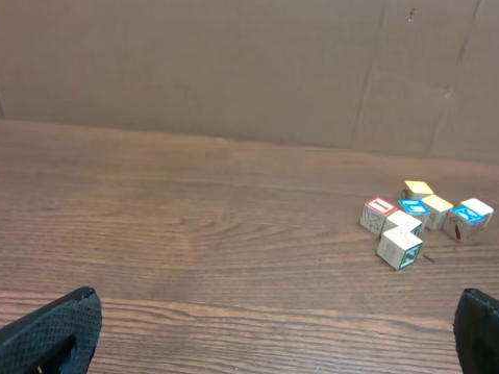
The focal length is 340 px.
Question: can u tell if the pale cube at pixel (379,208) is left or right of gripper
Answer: right

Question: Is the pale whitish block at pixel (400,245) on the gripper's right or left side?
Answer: right

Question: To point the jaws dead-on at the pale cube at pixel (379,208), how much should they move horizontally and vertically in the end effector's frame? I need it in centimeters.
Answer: 12.7 centimeters to the right, then 12.8 centimeters down

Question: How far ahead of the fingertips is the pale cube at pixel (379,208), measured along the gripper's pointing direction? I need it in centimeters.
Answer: 28.1 centimeters

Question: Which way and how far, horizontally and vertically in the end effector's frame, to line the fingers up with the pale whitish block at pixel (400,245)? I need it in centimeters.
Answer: 13.1 centimeters to the right, then 13.5 centimeters down

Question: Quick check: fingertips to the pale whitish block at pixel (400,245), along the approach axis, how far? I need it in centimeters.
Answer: 21.7 centimeters

